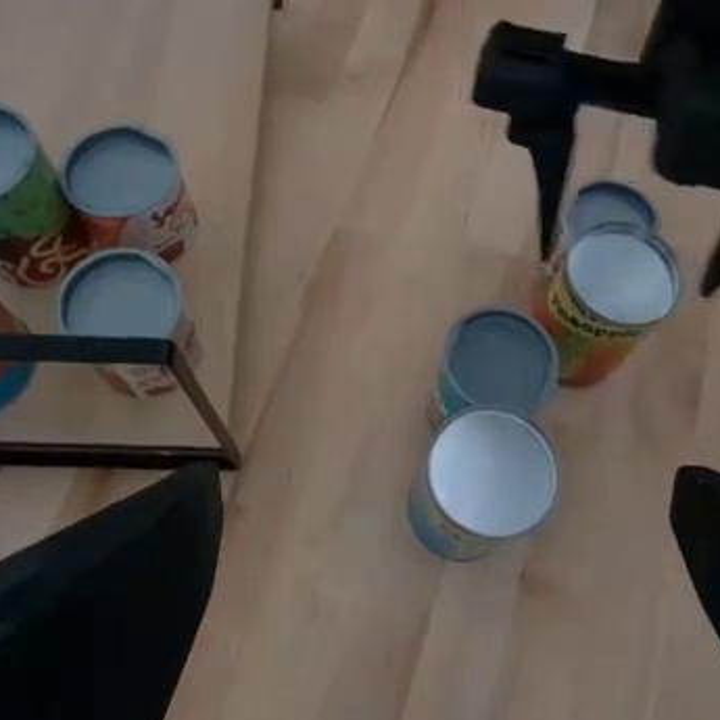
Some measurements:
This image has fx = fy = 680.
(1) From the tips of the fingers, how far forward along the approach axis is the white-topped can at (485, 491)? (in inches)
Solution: I'd say 7.9 in.
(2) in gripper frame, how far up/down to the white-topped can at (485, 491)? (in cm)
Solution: Move 11.0 cm down.
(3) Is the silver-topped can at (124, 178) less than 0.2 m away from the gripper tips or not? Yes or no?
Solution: no
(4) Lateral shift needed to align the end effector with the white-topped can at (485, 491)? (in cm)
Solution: Roughly 3.2 cm to the right.
